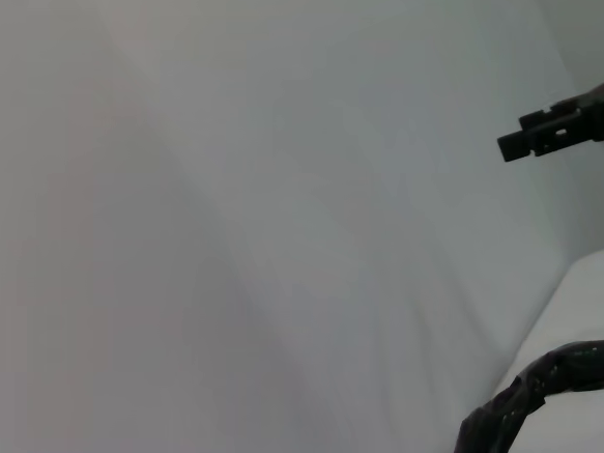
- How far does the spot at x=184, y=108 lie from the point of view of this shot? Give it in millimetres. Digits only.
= 429
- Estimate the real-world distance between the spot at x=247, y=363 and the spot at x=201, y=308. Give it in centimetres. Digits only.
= 4.9
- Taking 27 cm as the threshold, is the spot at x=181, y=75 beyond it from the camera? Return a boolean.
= True
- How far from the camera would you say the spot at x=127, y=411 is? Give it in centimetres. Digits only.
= 34.6
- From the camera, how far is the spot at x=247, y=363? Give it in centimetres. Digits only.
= 41.4
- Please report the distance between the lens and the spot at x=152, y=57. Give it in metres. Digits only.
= 0.418
